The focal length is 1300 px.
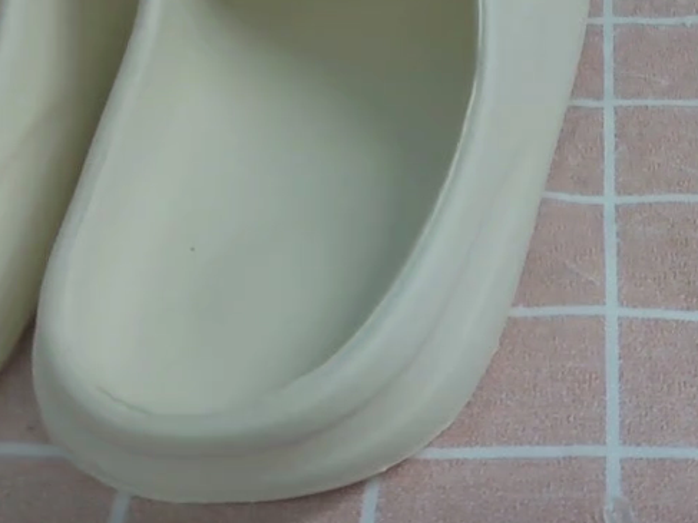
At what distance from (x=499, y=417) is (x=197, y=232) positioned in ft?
0.318

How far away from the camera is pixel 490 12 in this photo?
318 mm

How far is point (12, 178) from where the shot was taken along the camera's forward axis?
356mm

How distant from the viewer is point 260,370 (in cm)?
33.9

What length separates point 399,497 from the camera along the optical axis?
0.331 metres

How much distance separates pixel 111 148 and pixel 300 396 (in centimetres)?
10.3

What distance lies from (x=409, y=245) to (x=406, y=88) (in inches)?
2.47

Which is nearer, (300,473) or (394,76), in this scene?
(300,473)

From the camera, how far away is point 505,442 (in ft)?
1.114

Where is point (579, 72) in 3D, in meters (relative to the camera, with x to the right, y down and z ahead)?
(0.080, -0.067, 0.450)

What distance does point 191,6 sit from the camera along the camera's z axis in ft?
1.293

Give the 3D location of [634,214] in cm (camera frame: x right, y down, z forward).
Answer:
(8.8, -1.5, 39.7)

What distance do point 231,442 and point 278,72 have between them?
0.455 feet

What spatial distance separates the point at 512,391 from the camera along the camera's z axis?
35.1 centimetres

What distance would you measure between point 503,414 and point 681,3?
8.27 inches

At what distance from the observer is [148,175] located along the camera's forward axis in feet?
1.218

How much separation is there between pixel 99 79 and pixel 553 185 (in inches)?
5.43

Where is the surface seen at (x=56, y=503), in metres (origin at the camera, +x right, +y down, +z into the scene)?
(-0.072, 0.061, 0.349)

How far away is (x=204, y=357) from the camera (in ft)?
1.128
